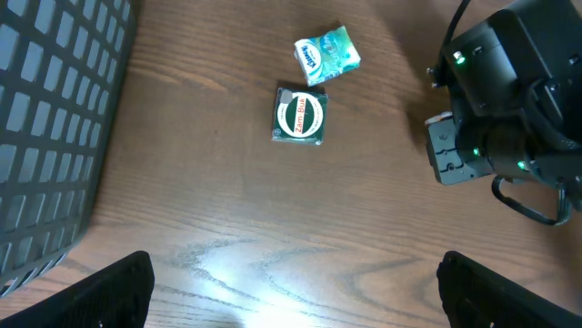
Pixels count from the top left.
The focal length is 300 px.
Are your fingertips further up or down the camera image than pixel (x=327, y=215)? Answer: down
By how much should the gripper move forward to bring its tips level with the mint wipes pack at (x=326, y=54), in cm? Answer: 30.9 cm
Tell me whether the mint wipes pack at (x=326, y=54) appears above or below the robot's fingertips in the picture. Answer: above
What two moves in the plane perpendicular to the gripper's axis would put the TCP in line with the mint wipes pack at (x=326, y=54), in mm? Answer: 39 mm to the right, 35 mm up
